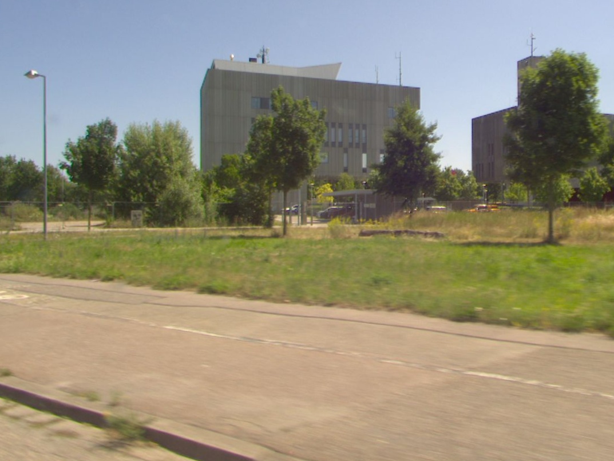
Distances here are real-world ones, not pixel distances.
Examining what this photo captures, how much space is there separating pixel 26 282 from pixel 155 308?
4.46 m

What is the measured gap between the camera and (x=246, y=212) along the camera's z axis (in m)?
50.4

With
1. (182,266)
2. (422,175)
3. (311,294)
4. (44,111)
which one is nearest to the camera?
(311,294)

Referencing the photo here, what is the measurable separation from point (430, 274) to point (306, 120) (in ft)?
59.5

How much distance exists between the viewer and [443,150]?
4047 cm

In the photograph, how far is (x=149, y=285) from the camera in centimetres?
1036

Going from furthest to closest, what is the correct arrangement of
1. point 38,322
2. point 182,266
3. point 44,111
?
1. point 44,111
2. point 182,266
3. point 38,322

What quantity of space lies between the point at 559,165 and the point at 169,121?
4016 cm

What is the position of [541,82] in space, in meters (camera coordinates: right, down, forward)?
(8.68, -5.29, 19.60)

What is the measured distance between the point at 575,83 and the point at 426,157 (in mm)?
22007

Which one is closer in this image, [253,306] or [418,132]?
[253,306]

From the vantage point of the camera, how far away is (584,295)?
7.46 meters

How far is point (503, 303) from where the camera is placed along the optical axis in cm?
691

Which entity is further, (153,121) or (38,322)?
(153,121)

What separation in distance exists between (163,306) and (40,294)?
271 cm

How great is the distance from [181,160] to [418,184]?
2138cm

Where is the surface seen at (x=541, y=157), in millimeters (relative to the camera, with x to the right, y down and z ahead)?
(8563, -2531, 19430)

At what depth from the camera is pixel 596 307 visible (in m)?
6.71

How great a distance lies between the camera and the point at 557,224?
25.1m

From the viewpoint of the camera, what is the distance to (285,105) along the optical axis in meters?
26.4

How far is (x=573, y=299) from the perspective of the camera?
7209mm

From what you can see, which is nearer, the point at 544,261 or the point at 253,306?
the point at 253,306

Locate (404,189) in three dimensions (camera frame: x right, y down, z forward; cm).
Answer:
(732, -290, 4126)
